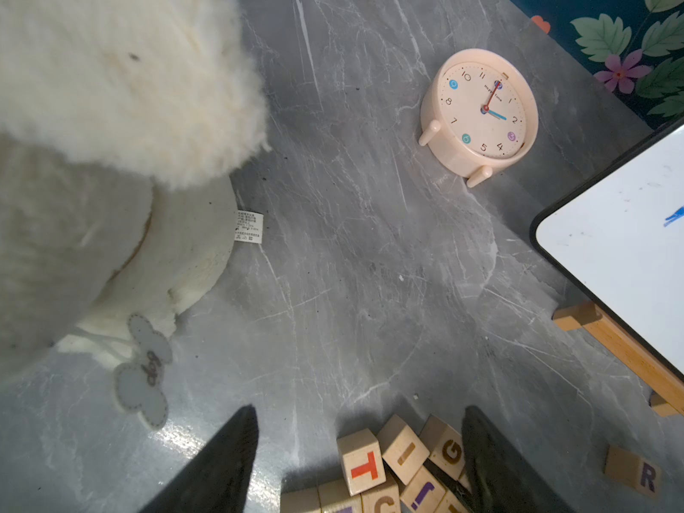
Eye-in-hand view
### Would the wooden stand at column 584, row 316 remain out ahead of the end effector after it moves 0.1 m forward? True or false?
True.

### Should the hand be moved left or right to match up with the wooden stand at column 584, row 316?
Right.

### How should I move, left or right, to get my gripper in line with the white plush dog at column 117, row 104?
Left.

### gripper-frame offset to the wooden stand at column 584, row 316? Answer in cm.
21.4 cm to the right, then 8.5 cm down, then 16.2 cm forward.

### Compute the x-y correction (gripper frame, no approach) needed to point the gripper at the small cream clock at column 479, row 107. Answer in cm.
12.2 cm to the right, then 8.4 cm up.

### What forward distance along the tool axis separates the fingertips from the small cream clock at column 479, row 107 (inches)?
10.9 in.

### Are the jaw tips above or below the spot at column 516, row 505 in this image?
Above.

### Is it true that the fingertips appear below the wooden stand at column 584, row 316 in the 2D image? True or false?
True.

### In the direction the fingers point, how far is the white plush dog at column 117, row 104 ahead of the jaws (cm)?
0.9 cm.

